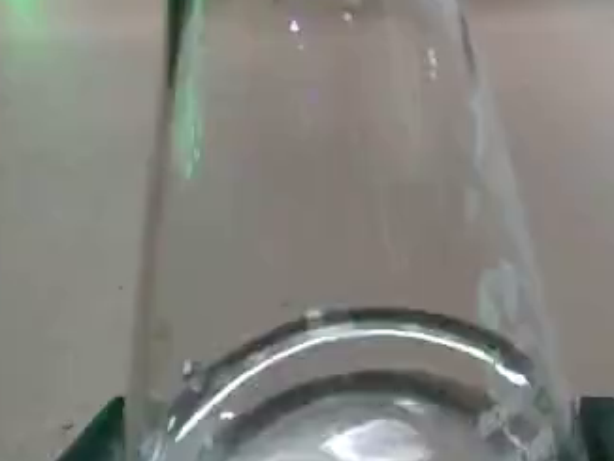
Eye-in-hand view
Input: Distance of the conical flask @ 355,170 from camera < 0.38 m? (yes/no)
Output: Yes.
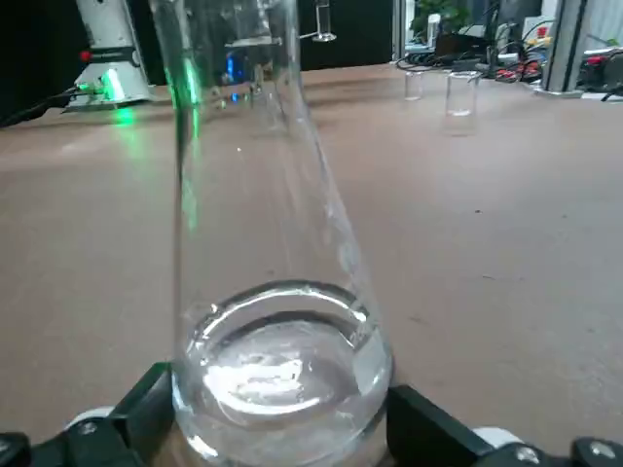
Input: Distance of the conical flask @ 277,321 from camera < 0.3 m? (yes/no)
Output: Yes.
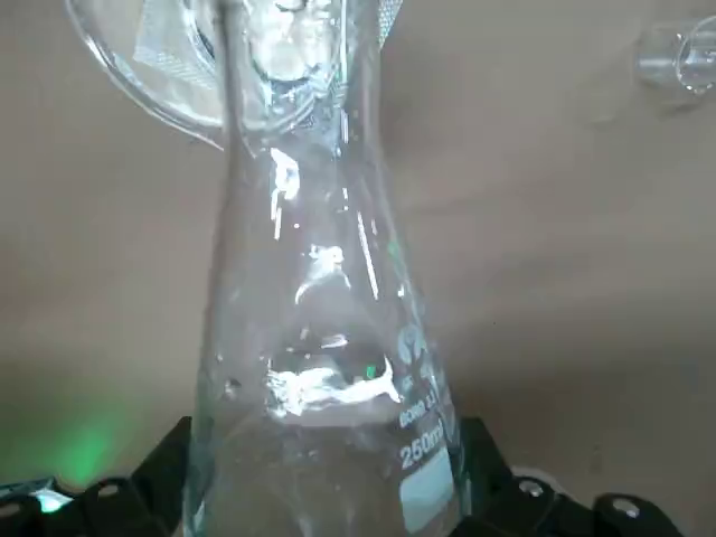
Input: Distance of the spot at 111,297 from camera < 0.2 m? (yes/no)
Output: No.
